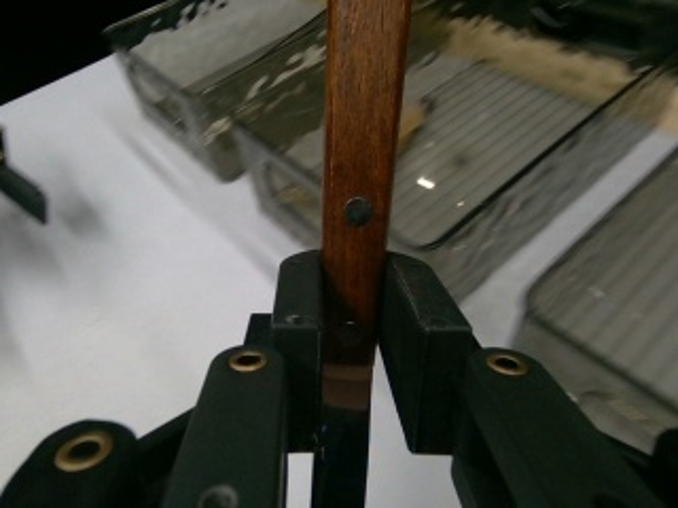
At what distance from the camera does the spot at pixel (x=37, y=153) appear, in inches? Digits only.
15.5

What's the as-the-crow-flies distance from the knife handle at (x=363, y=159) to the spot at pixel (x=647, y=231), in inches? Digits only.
10.4

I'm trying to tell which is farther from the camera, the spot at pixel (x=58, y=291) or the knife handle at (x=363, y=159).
spot at pixel (x=58, y=291)

